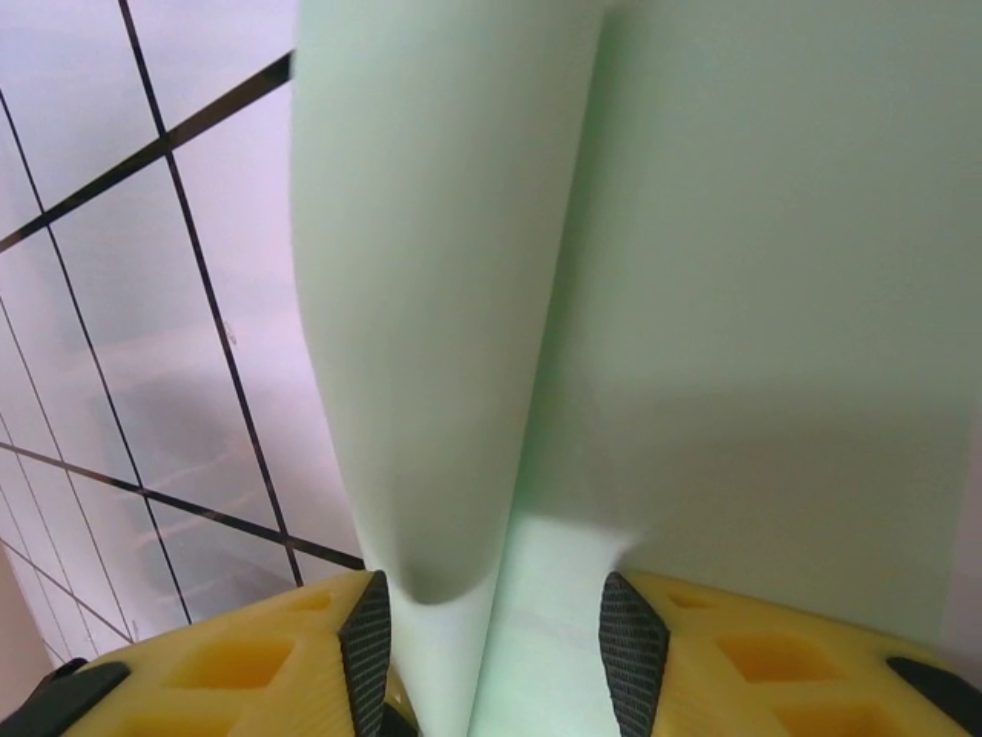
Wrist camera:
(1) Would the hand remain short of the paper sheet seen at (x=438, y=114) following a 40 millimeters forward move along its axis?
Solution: No
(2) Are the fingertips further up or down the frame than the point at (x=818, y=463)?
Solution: In the frame, the fingertips appear further down.
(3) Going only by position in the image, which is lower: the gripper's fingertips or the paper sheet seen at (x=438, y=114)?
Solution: In the image, the gripper's fingertips appear lower than the paper sheet seen at (x=438, y=114).
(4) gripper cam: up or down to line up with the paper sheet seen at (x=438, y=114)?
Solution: Up from the camera's view.
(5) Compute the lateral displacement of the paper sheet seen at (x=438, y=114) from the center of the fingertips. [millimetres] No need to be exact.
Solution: Maybe 9 millimeters to the left.
